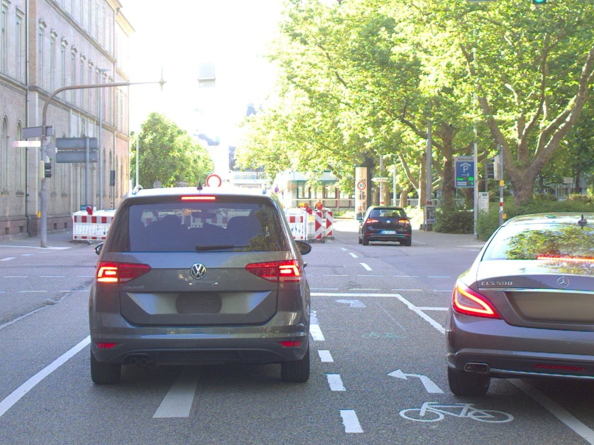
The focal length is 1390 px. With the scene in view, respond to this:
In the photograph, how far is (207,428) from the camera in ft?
30.1

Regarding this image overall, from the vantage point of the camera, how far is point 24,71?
51.7 meters

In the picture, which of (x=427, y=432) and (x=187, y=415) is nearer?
(x=427, y=432)

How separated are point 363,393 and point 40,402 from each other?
248cm

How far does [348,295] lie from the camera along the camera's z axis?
21851 millimetres

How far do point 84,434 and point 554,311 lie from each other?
3.26m

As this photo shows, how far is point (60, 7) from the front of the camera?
5838cm

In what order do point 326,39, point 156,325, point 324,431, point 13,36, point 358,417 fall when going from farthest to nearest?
point 326,39
point 13,36
point 156,325
point 358,417
point 324,431

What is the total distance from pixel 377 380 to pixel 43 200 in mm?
44939

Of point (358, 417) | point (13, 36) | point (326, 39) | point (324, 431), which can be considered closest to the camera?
point (324, 431)

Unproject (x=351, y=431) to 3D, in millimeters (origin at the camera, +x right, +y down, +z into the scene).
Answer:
(358, 1375, 9186)

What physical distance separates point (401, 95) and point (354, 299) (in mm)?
47035

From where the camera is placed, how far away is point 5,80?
48.1m

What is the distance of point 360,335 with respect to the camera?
15609 millimetres

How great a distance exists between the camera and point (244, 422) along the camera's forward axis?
9.47 metres

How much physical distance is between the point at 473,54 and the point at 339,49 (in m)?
20.0

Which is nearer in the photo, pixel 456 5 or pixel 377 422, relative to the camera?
pixel 377 422

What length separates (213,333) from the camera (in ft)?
34.5

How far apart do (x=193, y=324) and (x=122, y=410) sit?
2.91ft

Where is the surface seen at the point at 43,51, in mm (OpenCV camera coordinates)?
(-10095, -6794, 55126)

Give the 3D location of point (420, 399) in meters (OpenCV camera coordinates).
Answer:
(0.95, 1.35, 10.66)

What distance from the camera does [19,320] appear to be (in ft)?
58.5

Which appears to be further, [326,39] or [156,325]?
[326,39]
